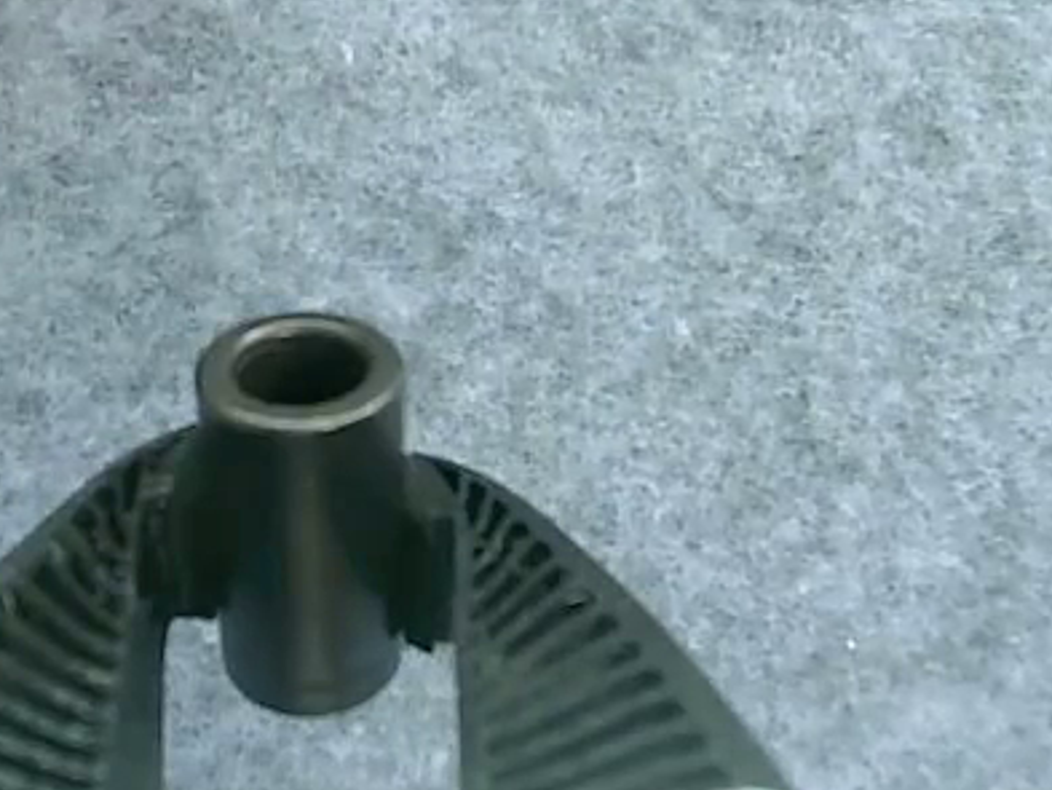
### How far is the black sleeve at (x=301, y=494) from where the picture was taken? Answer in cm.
10 centimeters

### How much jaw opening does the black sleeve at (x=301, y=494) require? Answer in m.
0.02 meters

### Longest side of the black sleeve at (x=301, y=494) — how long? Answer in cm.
4 centimeters

